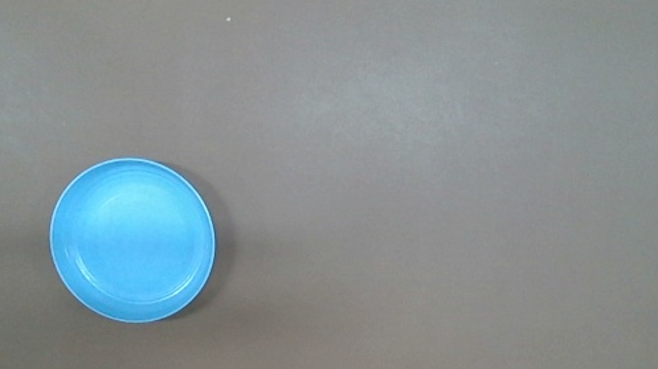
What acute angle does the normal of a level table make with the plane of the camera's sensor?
About 87 degrees
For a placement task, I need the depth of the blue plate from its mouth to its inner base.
About 1.6 centimetres
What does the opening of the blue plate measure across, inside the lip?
About 18.3 centimetres
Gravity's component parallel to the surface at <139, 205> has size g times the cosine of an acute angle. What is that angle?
About 89 degrees
